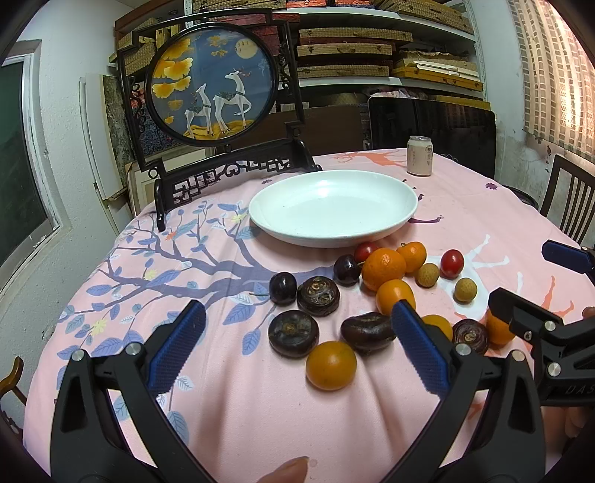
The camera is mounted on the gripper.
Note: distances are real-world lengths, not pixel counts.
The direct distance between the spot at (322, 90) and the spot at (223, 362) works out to 1363 mm.
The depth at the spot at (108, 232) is 1010 mm.
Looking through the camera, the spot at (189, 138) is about 415 mm away.
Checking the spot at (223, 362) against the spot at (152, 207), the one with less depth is the spot at (223, 362).
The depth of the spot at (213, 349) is 175 mm.
